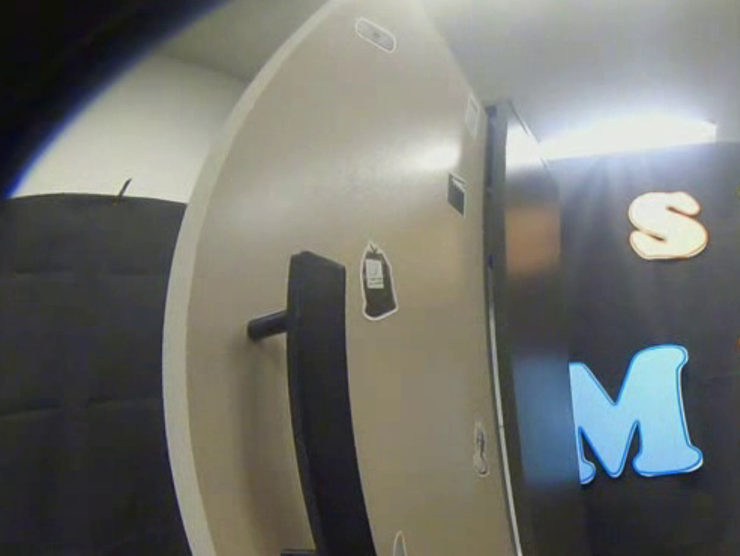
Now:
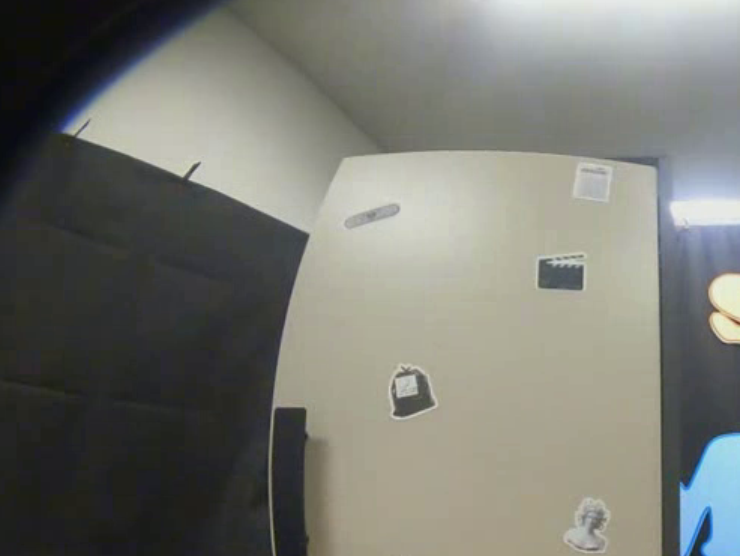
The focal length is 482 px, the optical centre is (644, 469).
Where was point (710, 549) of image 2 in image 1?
[641, 462]
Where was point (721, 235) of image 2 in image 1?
[641, 156]
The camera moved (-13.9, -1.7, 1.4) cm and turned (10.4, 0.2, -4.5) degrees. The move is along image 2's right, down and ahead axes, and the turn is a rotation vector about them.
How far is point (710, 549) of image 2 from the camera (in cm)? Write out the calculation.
In image 1: (641, 462)
Lens distortion: too large to triangulate
Estimated depth ≈ 88.9 cm
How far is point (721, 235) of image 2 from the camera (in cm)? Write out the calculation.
In image 1: (641, 156)
Lens distortion: too large to triangulate
Estimated depth ≈ 106.3 cm
